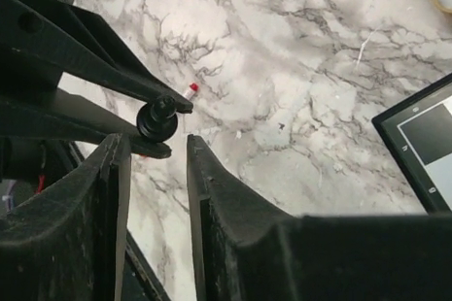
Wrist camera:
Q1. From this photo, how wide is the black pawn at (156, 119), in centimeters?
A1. 1.9

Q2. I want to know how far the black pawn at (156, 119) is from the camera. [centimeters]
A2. 18.9

